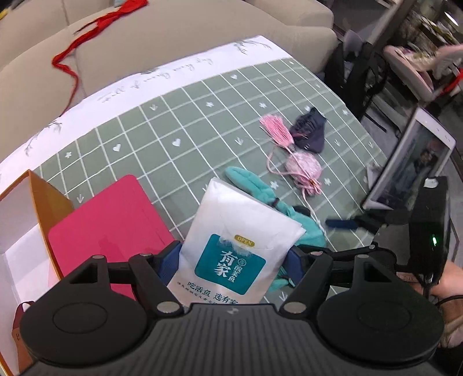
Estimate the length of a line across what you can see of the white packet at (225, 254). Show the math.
True size ≈ 5.8 cm
Edge pixels: (187, 234), (272, 280)
Size in pixels = sqrt((272 - 187)^2 + (280 - 234)^2) = 97 px
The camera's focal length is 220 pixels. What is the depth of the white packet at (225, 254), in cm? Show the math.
Distance = focal length * true size / size in pixels = 220 * 5.8 / 97 = 13.2 cm
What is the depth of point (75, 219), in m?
0.164
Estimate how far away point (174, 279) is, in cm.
12.7
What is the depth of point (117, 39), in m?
0.428
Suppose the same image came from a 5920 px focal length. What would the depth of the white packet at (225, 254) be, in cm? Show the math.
Distance = focal length * true size / size in pixels = 5920 * 5.8 / 97 = 354.0 cm
